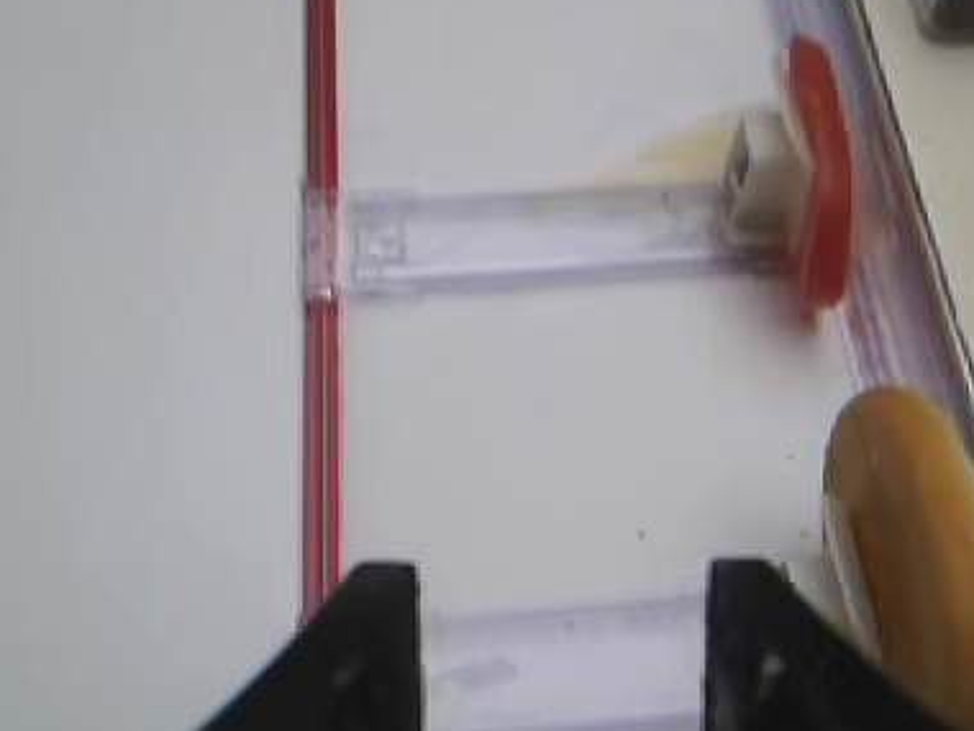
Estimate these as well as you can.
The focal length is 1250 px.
1. Tell me whether the red tomato slice seen at [813, 85] is left or right of the end effector.
Right.
2. The red tomato slice seen at [813, 85] is how far from the camera?
0.362 metres.
